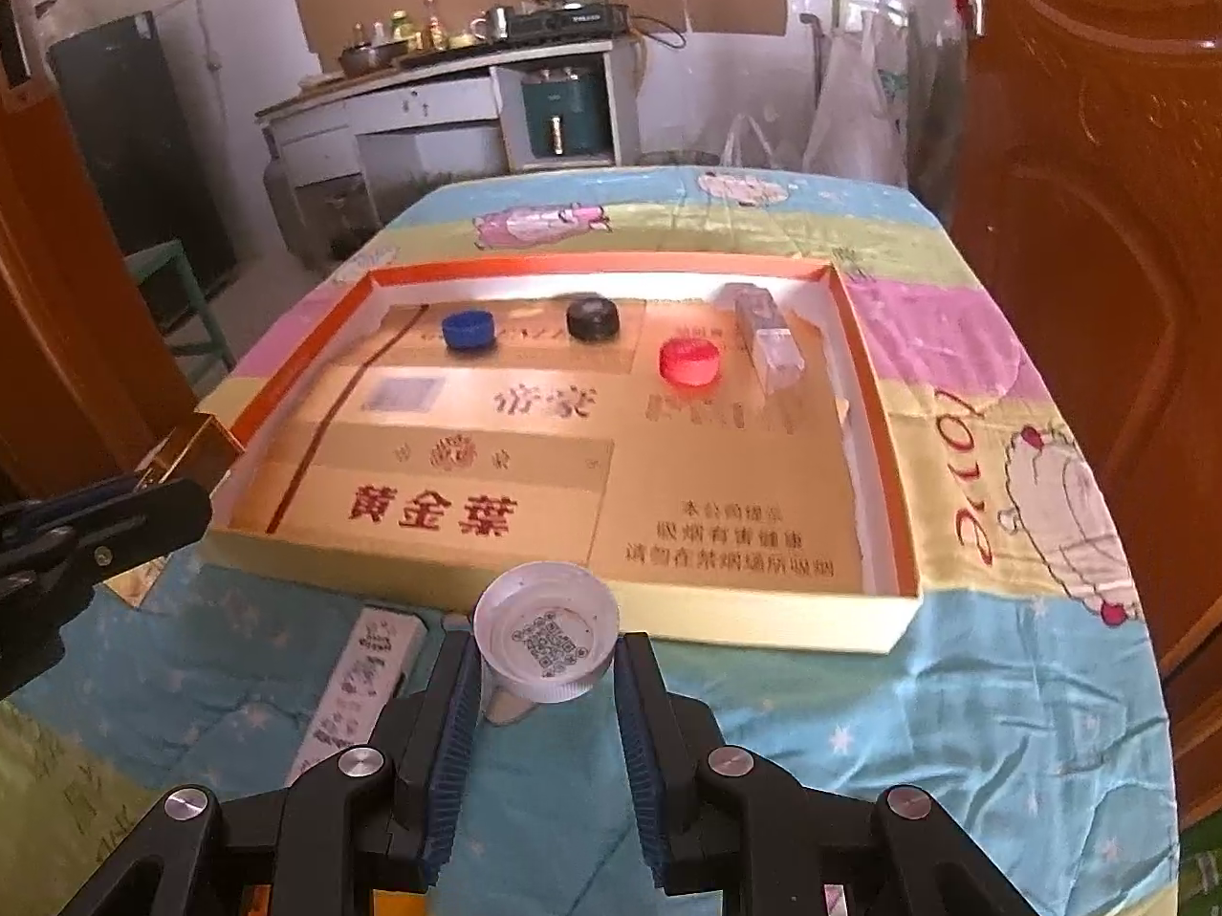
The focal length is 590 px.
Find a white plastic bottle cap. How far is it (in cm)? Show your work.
Position in the image: (549, 620)
Edge pixels: (527, 564), (571, 698)
Span in pixels = √((571 − 527)² + (698 − 564)²) = 141 px
True span ≈ 3.1 cm
Depth = focal length × true span / span in pixels = 590 × 3.1 / 141 = 13.0 cm
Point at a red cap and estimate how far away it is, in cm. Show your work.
Position in the image: (687, 360)
Edge pixels: (659, 362), (720, 362)
Span in pixels = 720 − 659 = 61 px
True span ≈ 3.0 cm
Depth = focal length × true span / span in pixels = 590 × 3.0 / 61 = 29.0 cm
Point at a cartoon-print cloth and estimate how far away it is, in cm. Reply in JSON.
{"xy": [1016, 698], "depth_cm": 14.8}
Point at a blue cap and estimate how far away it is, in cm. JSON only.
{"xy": [469, 331], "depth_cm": 31.7}
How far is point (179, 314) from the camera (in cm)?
217.5
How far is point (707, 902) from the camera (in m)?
0.131
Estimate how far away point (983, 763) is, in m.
0.138
